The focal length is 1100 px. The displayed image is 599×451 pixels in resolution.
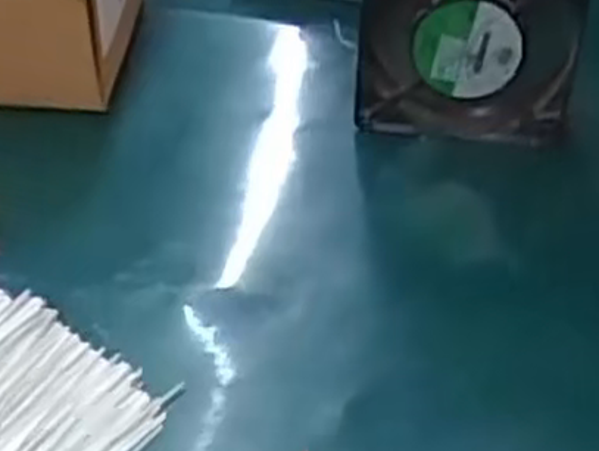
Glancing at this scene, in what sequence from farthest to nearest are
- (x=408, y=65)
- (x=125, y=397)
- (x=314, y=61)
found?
(x=314, y=61) > (x=408, y=65) > (x=125, y=397)

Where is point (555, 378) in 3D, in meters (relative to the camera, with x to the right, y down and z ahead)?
(0.114, 0.068, 0.494)

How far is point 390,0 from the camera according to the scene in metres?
0.618

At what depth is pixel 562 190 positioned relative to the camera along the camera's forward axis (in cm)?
67.0

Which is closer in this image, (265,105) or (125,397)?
(125,397)

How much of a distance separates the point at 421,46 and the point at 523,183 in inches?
4.19

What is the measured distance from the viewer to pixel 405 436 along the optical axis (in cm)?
46.7

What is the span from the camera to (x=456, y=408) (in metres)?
0.481

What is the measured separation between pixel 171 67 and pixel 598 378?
35.6 centimetres

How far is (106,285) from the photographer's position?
54.2 centimetres

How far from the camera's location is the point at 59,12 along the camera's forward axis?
0.624 meters

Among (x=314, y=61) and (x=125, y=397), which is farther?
(x=314, y=61)

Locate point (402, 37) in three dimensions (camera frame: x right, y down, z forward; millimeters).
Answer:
(58, -105, 629)

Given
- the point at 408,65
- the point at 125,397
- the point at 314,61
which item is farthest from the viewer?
the point at 314,61

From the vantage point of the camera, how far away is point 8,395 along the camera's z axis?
46.5 cm

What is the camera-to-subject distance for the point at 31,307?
1.628 feet

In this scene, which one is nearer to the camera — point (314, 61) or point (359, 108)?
point (359, 108)

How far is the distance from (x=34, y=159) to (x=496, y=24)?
272mm

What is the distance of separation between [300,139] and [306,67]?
77 millimetres

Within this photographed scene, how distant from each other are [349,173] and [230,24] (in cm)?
17.5

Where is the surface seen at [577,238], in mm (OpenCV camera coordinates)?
(172, 8, 690)

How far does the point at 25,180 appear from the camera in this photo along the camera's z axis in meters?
0.611

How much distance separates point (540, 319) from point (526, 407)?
0.059 metres
